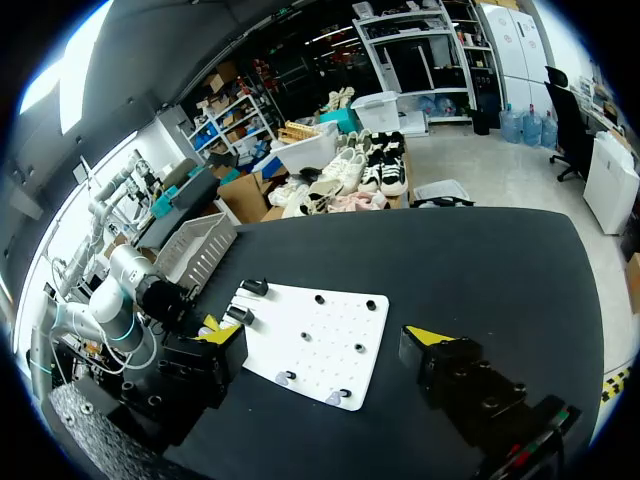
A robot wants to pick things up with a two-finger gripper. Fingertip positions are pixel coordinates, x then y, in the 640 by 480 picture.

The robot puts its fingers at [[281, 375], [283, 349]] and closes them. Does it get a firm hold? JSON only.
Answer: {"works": false, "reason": "finger_hits_object"}

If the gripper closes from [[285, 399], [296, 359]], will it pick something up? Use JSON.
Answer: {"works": true}

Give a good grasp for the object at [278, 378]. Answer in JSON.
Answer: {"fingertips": [[275, 383], [306, 376]]}

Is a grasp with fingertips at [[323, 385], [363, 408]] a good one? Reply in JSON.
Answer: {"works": true}

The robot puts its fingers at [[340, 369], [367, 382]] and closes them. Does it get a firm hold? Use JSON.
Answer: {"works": false, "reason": "misses"}

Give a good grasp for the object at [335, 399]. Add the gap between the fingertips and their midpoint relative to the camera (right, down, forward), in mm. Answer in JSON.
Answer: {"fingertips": [[329, 387], [351, 414]], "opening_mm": 45, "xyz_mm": [18, 173, 199]}

